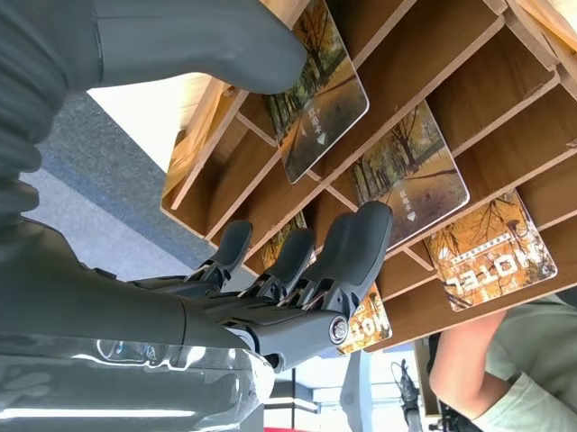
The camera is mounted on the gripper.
The picture puts pixel (424,26) at a depth of 145mm.
The depth at pixel (383,300) is 234mm.
Of pixel (263,256) and pixel (315,60), nearest the camera position is pixel (315,60).
The distance between the camera and pixel (206,175) comes out to 261mm.
Pixel (388,50) appears at a camera distance of 161mm.
Relative to the camera, pixel (171,201) sits at a depth of 237mm.
distance from pixel (388,50) to pixel (424,26) is roughly 18mm
